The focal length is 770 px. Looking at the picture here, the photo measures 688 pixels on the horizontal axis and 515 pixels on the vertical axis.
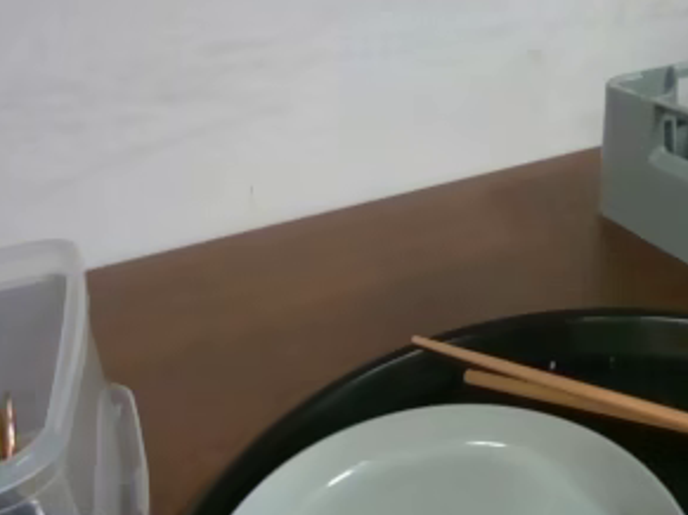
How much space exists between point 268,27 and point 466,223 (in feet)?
0.678

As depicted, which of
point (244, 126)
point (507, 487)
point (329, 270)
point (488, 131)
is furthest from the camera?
point (488, 131)

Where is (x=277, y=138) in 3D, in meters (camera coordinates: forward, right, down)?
(0.624, -0.048, -0.093)

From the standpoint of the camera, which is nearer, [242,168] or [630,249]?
[630,249]

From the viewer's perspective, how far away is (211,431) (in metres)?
0.416

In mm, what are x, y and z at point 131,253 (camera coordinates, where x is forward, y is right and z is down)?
(625, -157, -2)

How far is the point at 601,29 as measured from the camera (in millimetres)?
672

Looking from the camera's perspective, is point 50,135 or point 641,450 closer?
point 641,450

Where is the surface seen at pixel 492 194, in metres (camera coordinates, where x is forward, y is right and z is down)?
(0.642, 0.126, -0.053)

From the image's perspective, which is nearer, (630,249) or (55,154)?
(630,249)

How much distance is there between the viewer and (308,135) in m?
0.630

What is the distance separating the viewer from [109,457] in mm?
362

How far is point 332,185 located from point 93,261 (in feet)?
0.621

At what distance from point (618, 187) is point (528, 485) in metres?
0.296

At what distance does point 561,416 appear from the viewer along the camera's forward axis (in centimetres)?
37.0

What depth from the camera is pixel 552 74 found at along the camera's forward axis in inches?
26.56

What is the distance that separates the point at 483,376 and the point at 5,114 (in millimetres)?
375

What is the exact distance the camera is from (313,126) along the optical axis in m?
0.629

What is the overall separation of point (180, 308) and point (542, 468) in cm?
29.1

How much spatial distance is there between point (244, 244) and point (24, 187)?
0.501 ft

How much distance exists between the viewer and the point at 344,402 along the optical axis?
38.2 cm

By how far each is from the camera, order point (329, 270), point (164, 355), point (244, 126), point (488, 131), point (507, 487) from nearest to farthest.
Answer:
point (507, 487)
point (164, 355)
point (329, 270)
point (244, 126)
point (488, 131)

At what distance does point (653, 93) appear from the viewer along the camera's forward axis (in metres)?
0.563
